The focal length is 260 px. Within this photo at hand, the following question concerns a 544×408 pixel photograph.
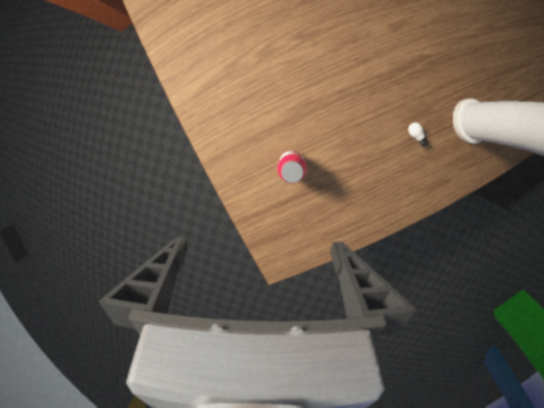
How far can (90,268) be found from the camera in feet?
5.475

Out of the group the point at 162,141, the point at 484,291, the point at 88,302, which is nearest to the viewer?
the point at 162,141

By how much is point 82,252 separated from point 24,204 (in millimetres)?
851

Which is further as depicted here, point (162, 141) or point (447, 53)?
point (162, 141)

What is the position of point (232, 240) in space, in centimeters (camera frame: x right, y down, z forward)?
(-22.8, 21.5, 148.1)

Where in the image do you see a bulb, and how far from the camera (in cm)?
[417, 134], 40.3 cm

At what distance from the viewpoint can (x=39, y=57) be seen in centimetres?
119.7

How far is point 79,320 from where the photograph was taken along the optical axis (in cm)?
190.2

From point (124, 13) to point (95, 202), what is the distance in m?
1.250

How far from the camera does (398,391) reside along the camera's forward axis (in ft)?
6.024

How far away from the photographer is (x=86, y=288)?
174.5cm

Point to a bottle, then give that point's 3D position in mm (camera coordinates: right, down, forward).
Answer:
(291, 167), at (28, -52, 360)

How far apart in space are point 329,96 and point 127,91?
1367 mm

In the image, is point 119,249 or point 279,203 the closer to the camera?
point 279,203

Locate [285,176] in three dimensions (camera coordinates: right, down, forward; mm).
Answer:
(19, -39, 365)

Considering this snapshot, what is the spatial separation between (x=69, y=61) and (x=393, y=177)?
204.6cm

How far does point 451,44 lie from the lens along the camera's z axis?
363mm

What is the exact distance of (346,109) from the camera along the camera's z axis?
42.7 centimetres

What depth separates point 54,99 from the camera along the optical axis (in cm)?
129.6
